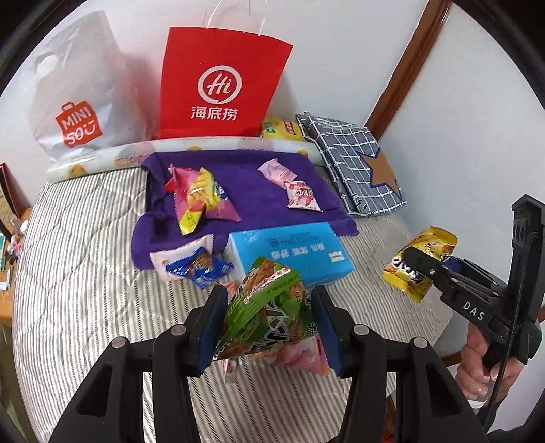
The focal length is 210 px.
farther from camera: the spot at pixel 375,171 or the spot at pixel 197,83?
The spot at pixel 375,171
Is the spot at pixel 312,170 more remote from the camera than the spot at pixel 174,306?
Yes
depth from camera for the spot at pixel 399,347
Roughly 65 mm
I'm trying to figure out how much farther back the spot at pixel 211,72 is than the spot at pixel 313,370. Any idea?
Roughly 100 mm
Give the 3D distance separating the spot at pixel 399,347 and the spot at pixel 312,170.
Roughly 411 mm
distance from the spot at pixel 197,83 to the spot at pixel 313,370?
Roughly 471 mm
